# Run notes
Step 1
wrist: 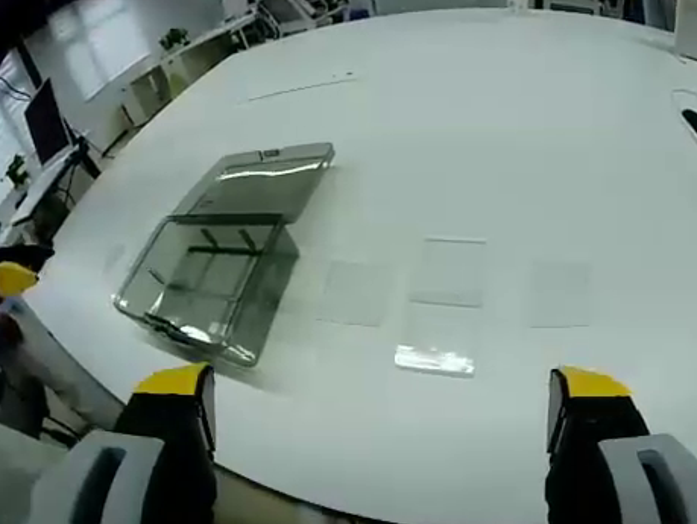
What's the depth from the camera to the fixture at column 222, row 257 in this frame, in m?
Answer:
0.311 metres
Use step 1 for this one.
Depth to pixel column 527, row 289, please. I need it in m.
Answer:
0.201 metres
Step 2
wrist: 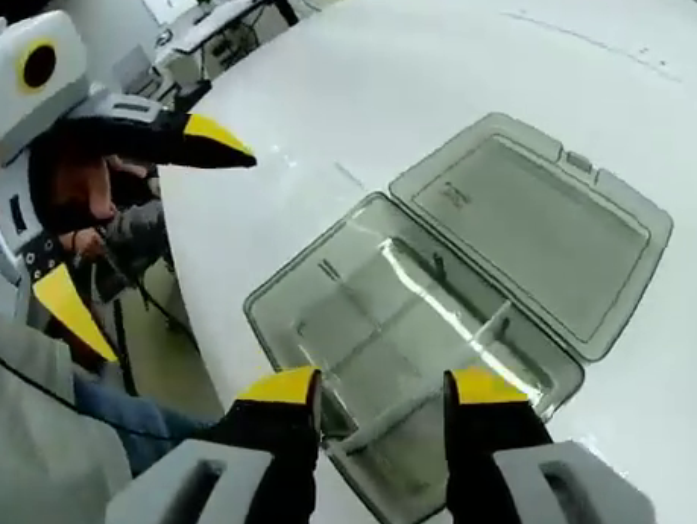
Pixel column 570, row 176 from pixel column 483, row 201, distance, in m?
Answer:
0.070 metres
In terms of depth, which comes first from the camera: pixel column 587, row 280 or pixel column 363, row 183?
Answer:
pixel column 587, row 280
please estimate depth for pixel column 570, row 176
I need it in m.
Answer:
0.178 metres
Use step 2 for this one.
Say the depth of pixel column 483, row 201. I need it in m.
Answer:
0.192 metres
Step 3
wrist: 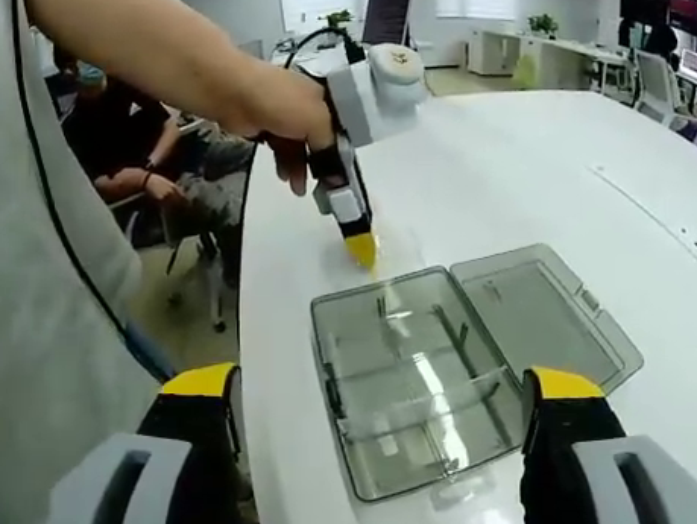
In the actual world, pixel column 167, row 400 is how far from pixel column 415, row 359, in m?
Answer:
0.206 metres
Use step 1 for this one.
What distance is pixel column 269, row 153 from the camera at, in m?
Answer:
0.356 metres
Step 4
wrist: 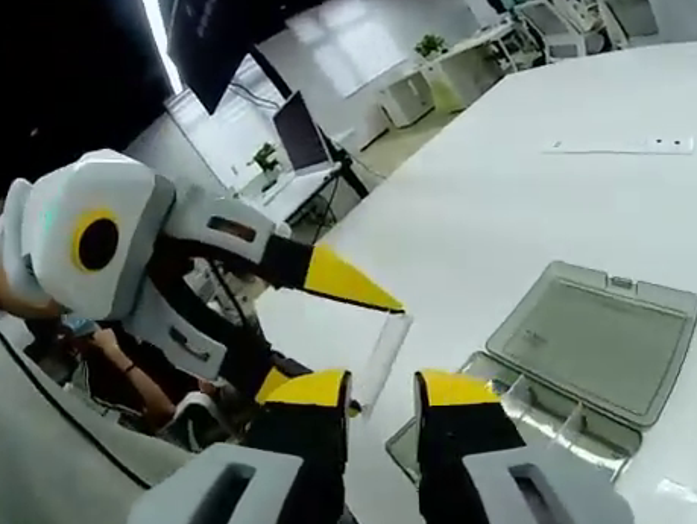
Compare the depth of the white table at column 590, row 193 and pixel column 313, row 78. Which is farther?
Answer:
pixel column 313, row 78
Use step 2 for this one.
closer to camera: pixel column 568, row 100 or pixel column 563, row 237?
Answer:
pixel column 563, row 237
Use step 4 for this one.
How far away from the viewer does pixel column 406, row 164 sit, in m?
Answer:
0.872 metres
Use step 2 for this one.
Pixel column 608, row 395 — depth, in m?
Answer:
0.128 metres
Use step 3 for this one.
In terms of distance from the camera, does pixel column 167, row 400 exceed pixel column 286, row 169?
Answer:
nope
